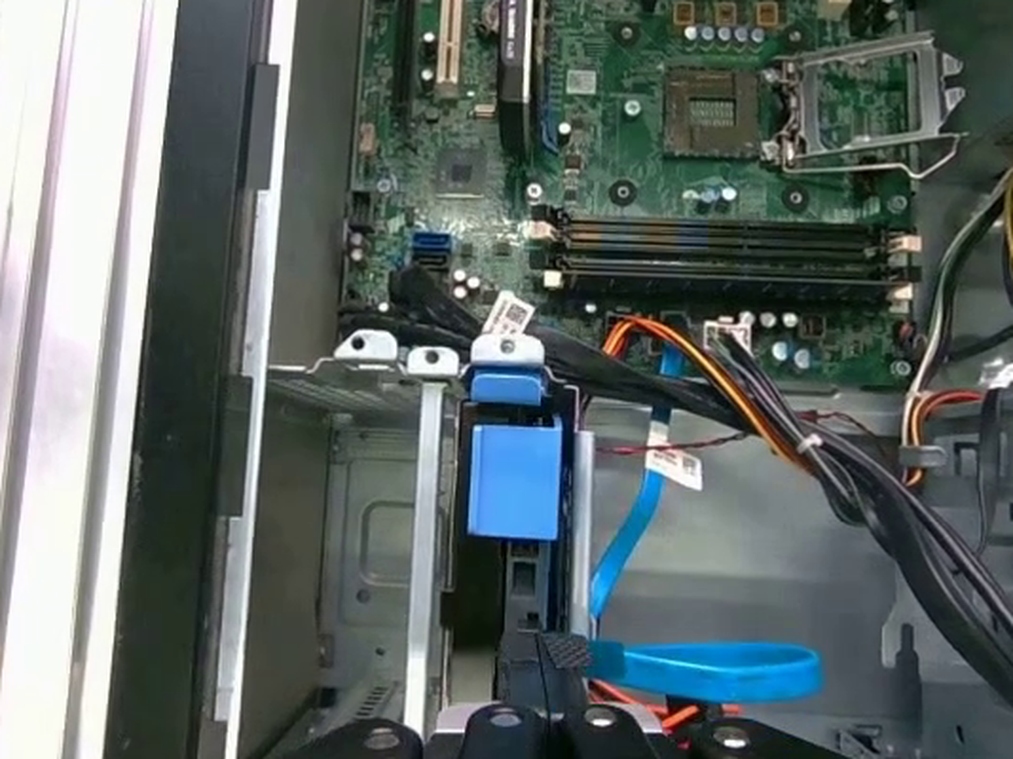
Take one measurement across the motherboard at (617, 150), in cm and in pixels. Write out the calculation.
Actual size ≈ 23.4 cm
Opposite edges: (355, 150), (902, 150)
Size in the image = 902 - 355 = 547 px
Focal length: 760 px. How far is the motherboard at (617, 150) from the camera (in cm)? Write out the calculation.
Depth = focal length × actual size / size in the image = 760 × 23.4 / 547 = 32.5 cm
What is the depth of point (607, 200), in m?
0.329
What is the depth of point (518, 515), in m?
0.177
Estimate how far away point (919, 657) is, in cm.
26.1
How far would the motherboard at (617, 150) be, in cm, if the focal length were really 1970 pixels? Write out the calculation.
Depth = focal length × actual size / size in the image = 1970 × 23.4 / 547 = 84.3 cm
